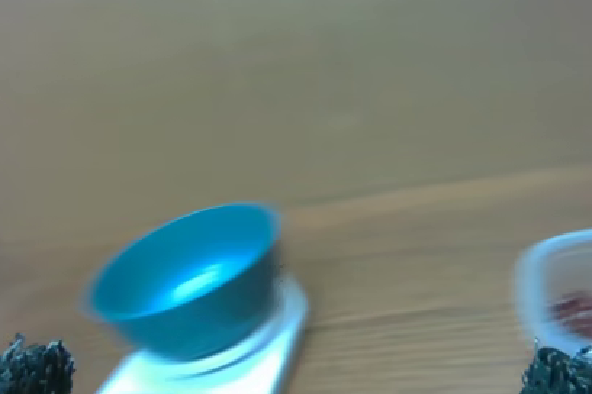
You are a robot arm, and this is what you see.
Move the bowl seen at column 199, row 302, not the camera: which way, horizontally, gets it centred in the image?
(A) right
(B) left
(A) right
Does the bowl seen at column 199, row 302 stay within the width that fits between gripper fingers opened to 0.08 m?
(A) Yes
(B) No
(B) No
